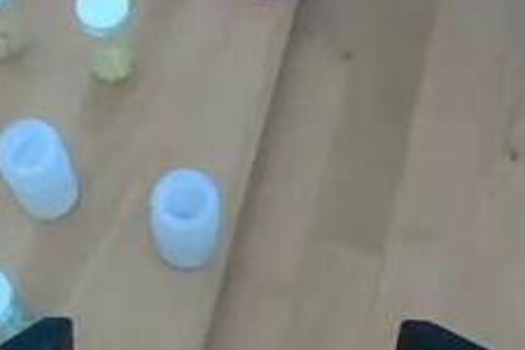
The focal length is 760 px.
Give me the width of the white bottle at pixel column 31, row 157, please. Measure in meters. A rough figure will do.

0.03 meters

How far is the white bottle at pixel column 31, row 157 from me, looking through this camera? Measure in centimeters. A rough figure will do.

36 centimeters

